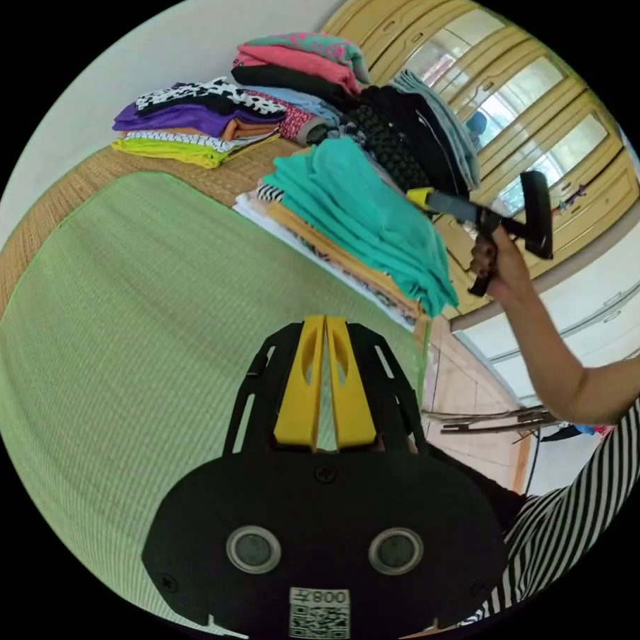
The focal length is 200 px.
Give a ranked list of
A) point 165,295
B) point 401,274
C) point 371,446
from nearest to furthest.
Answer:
point 371,446, point 165,295, point 401,274

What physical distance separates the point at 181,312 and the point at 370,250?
0.268m

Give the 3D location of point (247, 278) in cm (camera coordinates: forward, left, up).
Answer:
(26.8, 10.4, 6.0)

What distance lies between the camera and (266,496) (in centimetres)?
4.0

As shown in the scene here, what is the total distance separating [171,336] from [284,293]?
0.532 feet

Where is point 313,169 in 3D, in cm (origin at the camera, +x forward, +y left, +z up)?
(25.9, 1.2, 23.6)

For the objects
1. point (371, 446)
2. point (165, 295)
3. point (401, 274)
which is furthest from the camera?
point (401, 274)

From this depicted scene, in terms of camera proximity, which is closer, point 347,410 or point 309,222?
point 347,410

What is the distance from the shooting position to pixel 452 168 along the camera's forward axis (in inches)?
14.44

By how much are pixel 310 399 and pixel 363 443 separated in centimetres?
2.6

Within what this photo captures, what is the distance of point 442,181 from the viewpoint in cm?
40.4

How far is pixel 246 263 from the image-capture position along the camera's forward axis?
27.7 cm

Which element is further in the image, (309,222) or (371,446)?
(309,222)

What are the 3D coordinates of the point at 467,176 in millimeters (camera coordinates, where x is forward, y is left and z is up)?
(367, -406, 403)

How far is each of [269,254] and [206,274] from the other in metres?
0.102

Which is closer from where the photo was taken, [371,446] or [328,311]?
[371,446]

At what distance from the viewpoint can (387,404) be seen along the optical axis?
7.0 cm

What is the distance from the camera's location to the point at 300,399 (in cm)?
7.4

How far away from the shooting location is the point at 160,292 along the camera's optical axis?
0.208 meters

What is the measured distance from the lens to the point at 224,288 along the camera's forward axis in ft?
0.814

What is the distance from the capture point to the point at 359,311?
32.7cm

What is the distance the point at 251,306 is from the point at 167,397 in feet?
0.504

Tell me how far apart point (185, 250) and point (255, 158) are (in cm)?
36.0
